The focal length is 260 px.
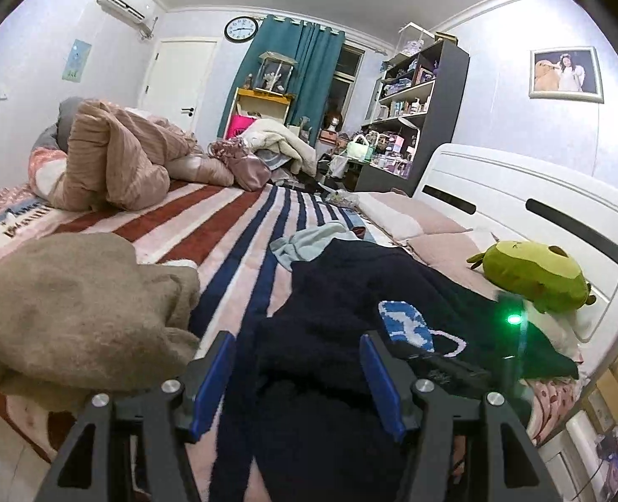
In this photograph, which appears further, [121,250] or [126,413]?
[121,250]

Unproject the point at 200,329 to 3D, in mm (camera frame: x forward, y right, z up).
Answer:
(293, -137, -98)

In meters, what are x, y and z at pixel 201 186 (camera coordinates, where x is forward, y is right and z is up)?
(0.957, -0.434, 0.266)

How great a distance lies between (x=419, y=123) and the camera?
1.666 metres

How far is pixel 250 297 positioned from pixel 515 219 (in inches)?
42.47

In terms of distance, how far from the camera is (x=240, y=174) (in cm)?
107.1

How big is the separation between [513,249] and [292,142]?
170.3cm

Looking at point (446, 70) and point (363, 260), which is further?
point (446, 70)

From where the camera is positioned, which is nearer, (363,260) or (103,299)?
(103,299)

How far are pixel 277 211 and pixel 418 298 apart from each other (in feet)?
2.211

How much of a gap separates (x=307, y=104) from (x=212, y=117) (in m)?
1.174

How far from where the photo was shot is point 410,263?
17.48 inches

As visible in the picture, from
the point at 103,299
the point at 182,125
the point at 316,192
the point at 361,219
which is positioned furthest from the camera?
the point at 182,125

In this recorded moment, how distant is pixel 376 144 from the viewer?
2.280 meters

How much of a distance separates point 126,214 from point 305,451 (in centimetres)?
63.3

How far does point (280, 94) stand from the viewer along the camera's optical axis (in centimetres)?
251.8

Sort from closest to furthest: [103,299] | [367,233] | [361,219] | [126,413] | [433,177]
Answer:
1. [126,413]
2. [103,299]
3. [367,233]
4. [361,219]
5. [433,177]

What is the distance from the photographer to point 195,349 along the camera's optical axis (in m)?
0.201

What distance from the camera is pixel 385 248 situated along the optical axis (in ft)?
1.564

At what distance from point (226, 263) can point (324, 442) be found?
0.368 metres

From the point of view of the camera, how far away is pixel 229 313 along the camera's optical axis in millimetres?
344

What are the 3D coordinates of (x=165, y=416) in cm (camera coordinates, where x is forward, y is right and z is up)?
(5.6, -4.3, -5.0)

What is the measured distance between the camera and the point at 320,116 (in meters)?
2.767
